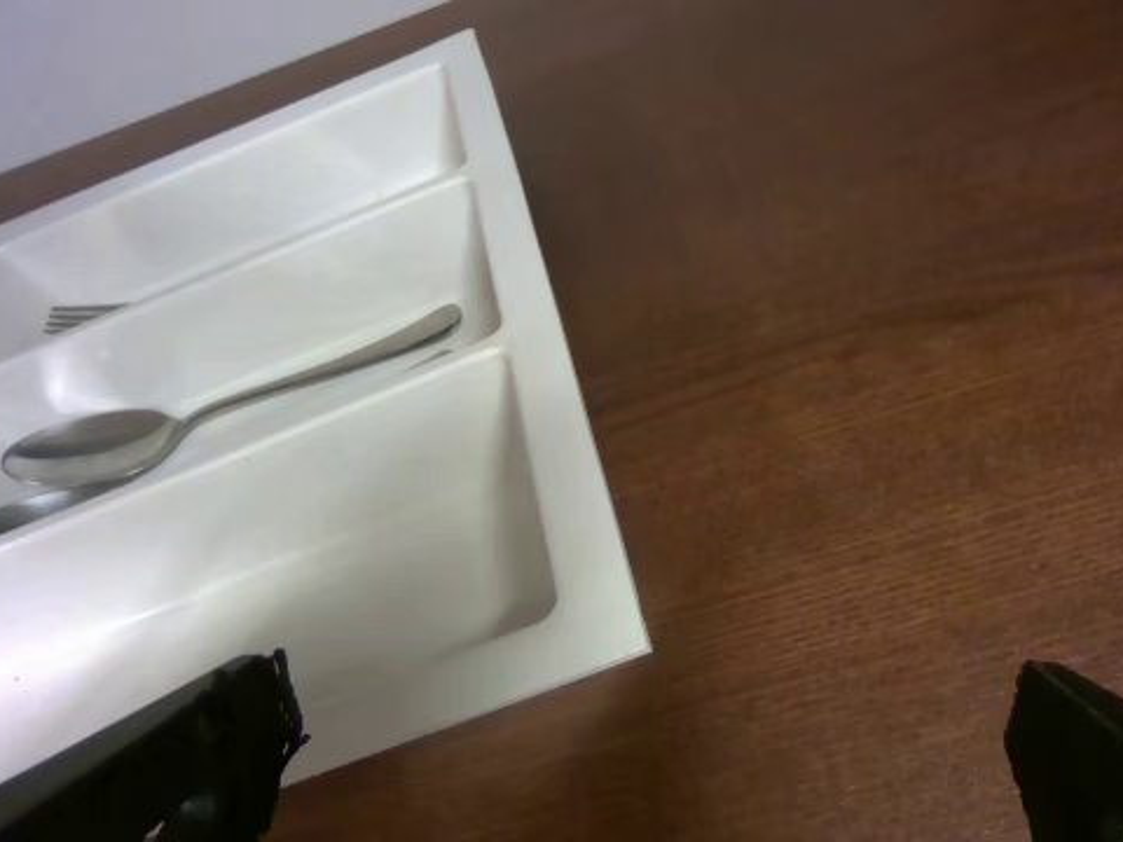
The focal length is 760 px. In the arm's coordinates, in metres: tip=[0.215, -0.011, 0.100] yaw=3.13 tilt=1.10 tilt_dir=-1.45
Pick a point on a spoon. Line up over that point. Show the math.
Spoon: at (99, 447)
Where the gripper would land: (758, 839)
Error right in the image ≈ -0.255 m
Error up in the image ≈ 0.146 m
Image right, in the arm's axes = (cos(yaw), sin(yaw)) = (cos(3.13), sin(3.13)) = (-1.000, 0.012)
Image up, in the arm's axes = (-sin(yaw), cos(yaw)) = (-0.012, -1.000)
Move = error right * image right + error up * image up = -0.255 * (-1.000, 0.012) + 0.146 * (-0.012, -1.000) = (0.253, -0.149) m
Goal = tip + move = (0.215, -0.011) + (0.253, -0.149) = (0.468, -0.160) m
Length of the move = sqrt(0.253^2 + (-0.149)^2) = 0.294 m
Already lined up (within 0.02 m)? 0.294 >= 0.02, so no
